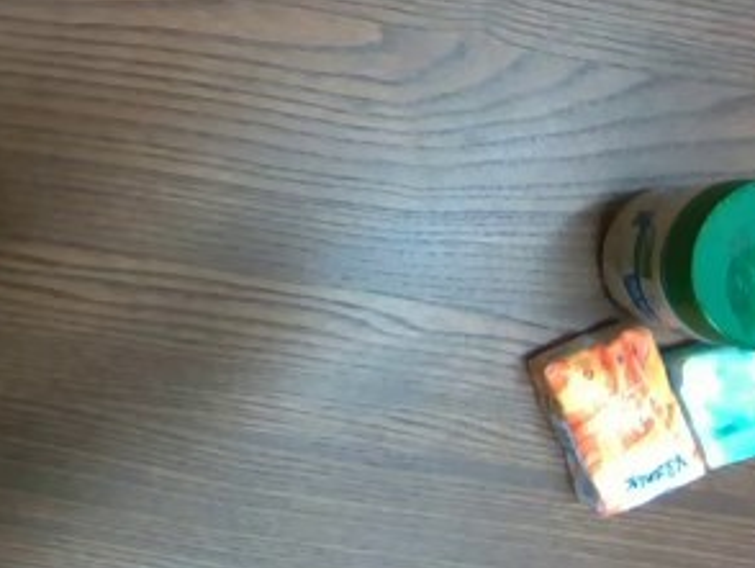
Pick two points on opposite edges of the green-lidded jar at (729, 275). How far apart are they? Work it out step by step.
Real size: about 6.1 cm
Opposite edges: (729, 181), (729, 343)
Size in pixels = 343 - 181 = 162 px
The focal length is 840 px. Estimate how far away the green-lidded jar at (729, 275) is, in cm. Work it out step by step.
Distance = focal length * real size / size in pixels = 840 * 6.1 / 162 = 31.6 cm
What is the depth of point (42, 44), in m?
0.373
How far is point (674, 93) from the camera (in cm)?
39.0
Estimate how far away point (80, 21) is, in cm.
37.3
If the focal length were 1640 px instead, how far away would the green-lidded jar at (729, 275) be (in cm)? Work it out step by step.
Distance = focal length * real size / size in pixels = 1640 * 6.1 / 162 = 61.8 cm
